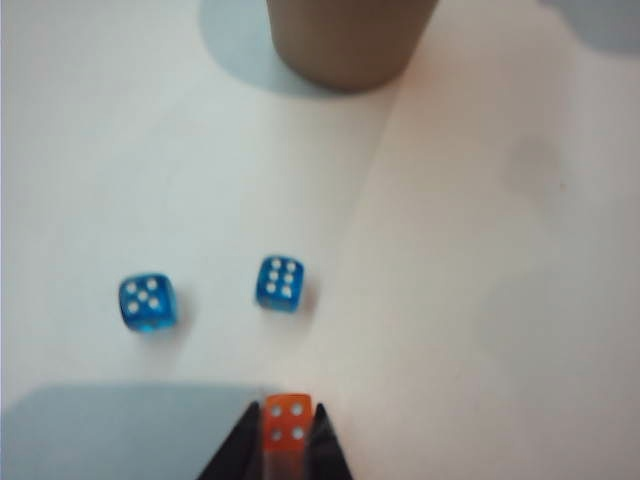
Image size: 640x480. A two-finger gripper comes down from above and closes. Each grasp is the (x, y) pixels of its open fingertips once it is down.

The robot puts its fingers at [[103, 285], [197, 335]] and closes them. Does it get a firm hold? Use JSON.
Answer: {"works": true}

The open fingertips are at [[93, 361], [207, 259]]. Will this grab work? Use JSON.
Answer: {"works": true}

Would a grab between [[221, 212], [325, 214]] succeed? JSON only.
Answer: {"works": false, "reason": "misses"}

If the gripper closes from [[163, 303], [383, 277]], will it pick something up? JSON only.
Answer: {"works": false, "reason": "blocked"}

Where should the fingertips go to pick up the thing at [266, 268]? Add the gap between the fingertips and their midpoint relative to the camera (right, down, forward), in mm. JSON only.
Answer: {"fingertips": [[216, 282], [338, 293]], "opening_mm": 34, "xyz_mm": [-14, 13, 127]}

